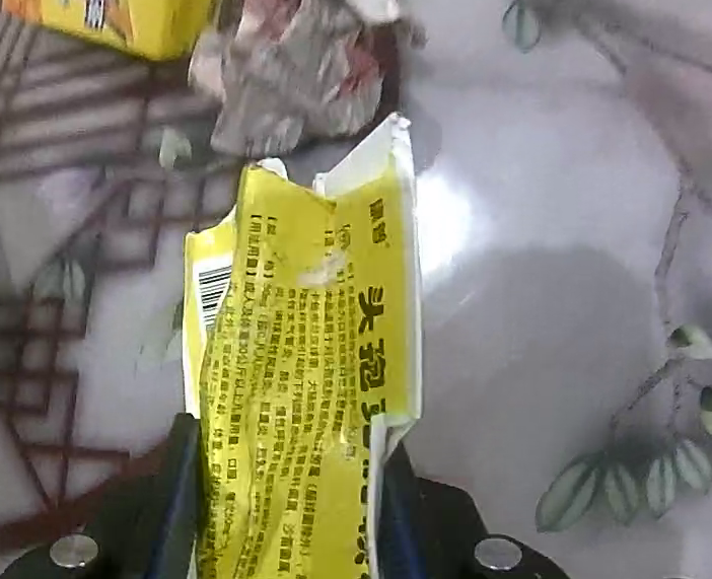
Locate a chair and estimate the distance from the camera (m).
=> Not found.
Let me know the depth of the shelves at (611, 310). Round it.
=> Not in frame.
